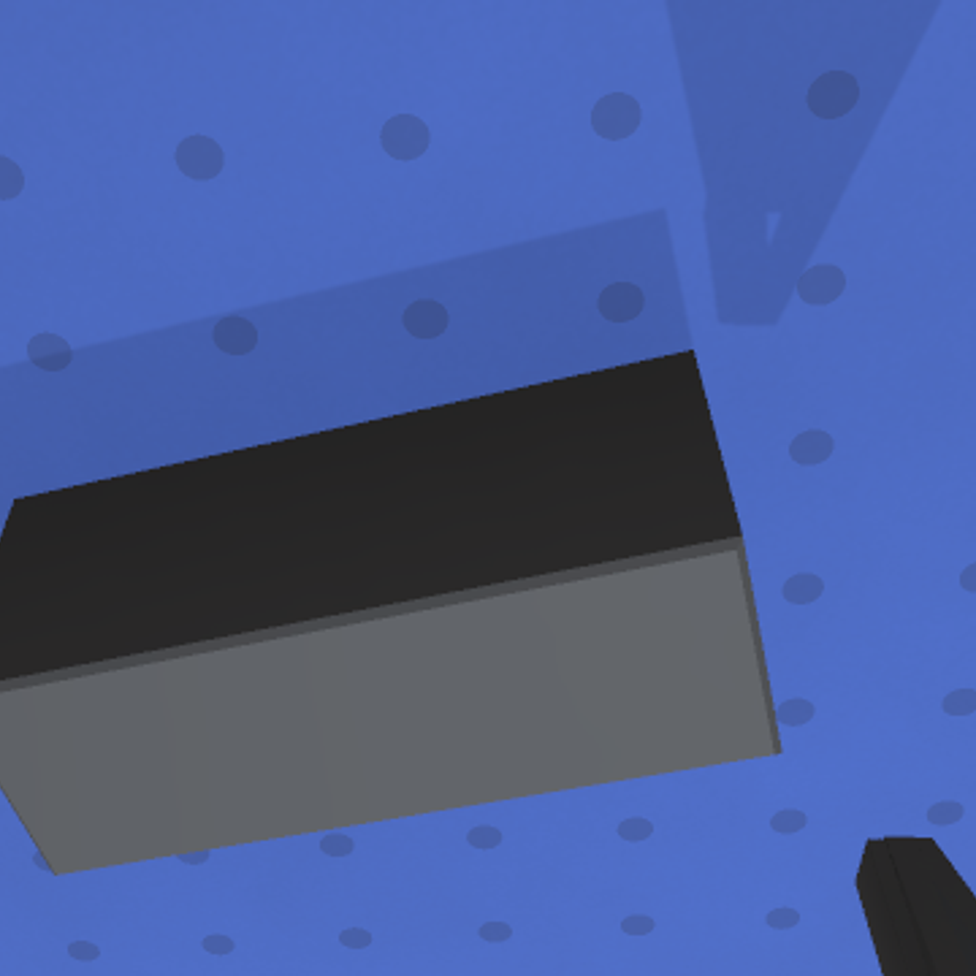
Along the gripper's pointing direction, how far is the fingertip plane from the block? Reply in plain English. It's 0.017 meters.
Is it a move to the right to line the TCP up with the spot at pixel (822, 852)? yes
Lateral offset, tool tip to the block? Reply in plain English. 0.002 meters to the left, approximately.
